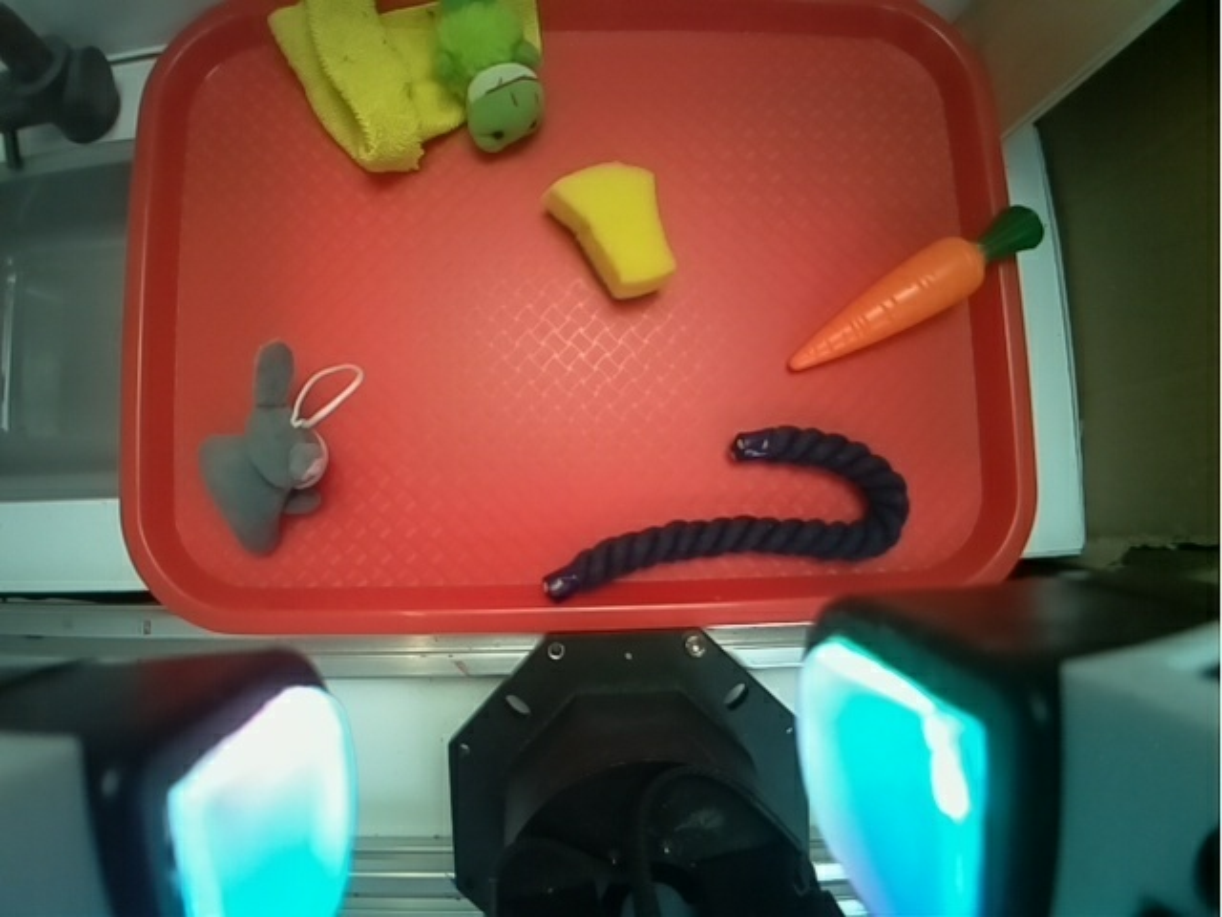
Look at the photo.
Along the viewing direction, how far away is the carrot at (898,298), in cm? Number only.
29.0

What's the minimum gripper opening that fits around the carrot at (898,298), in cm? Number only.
2.9

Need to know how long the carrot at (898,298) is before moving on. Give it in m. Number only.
0.139

